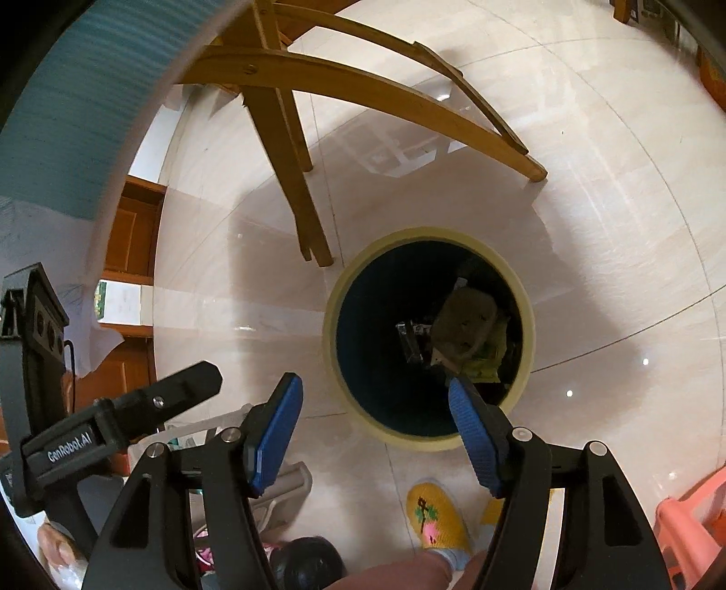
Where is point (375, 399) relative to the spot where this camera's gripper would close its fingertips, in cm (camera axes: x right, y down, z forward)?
(-0.1, 7.4, 21.5)

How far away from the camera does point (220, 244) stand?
3.155 feet

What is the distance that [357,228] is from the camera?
631mm

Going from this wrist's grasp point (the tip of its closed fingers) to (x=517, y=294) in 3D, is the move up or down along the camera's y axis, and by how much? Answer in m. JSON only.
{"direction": "up", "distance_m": 0.053}

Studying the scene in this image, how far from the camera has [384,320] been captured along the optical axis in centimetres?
42.1

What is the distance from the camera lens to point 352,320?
0.365 meters

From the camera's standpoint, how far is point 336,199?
0.669 metres

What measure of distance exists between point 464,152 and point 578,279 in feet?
1.157

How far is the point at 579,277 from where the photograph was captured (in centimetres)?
39.8

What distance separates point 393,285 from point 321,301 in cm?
32.5

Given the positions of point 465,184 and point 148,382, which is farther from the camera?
point 148,382

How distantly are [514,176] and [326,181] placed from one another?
0.477 metres

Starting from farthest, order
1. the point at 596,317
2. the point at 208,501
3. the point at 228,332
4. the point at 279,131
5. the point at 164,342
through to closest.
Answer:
the point at 164,342, the point at 228,332, the point at 596,317, the point at 279,131, the point at 208,501

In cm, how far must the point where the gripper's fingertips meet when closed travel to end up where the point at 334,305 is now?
21.3

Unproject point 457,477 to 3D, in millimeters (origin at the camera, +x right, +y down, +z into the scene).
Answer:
(168, 337, 482)

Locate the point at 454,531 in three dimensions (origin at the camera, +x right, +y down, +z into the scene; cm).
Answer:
(15.6, 43.4, 41.0)

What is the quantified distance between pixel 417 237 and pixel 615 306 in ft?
1.278

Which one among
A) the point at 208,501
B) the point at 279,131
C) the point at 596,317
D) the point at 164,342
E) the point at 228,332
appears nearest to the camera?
the point at 208,501

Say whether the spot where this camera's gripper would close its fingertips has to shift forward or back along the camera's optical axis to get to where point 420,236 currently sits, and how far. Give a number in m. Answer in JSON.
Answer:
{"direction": "forward", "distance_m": 0.164}

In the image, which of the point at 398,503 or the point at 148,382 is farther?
the point at 148,382

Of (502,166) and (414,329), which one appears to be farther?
(502,166)

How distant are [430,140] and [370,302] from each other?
44.4 cm

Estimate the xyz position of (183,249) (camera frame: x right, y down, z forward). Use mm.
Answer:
(-994, -324, 1175)

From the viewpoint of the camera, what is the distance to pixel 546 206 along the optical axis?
430mm

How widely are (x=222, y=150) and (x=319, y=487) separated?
1.533 meters

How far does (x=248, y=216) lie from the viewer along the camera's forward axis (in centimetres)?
87.7

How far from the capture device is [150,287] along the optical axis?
56.12 inches
